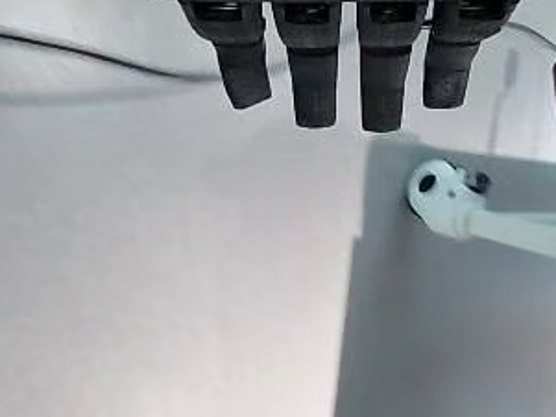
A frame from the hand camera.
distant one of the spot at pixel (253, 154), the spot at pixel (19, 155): The spot at pixel (253, 154)
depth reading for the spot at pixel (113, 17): 56.8cm
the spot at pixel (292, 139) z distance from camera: 69.9cm
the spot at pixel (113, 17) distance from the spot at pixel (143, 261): 24.7cm
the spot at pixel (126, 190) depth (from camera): 60.2cm
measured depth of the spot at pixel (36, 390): 58.5cm
